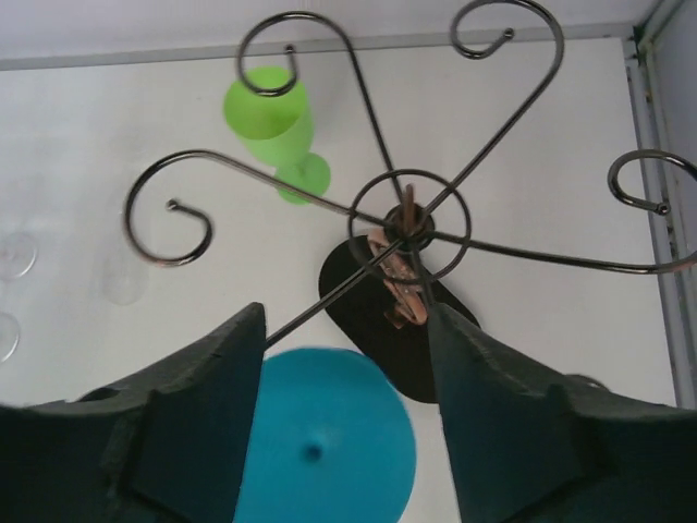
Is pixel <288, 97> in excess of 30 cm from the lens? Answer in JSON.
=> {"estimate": true}
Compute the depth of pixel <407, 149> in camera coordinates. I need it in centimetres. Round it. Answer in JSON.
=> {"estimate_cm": 56}
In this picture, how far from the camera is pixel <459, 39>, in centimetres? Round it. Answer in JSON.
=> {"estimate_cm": 61}
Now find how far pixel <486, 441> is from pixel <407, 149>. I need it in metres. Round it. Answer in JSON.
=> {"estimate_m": 0.51}
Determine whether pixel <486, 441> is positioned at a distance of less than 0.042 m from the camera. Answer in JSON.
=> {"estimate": false}
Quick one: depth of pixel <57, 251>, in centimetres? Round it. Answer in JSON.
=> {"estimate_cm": 58}
